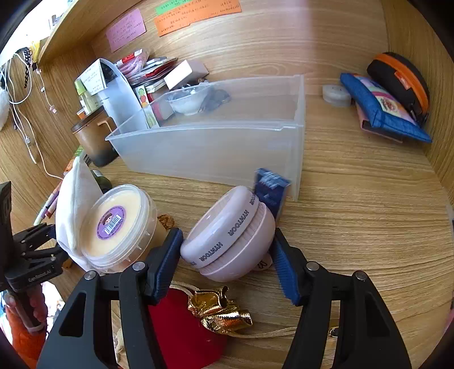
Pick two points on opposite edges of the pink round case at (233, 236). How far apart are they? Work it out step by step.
Real size ≈ 5.5 cm
Endpoints: (200, 273), (263, 203)
Size in pixels = √((263 - 200)² + (273 - 203)²) = 94 px
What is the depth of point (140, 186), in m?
0.229
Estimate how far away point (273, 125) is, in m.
0.110
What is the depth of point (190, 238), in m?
0.096
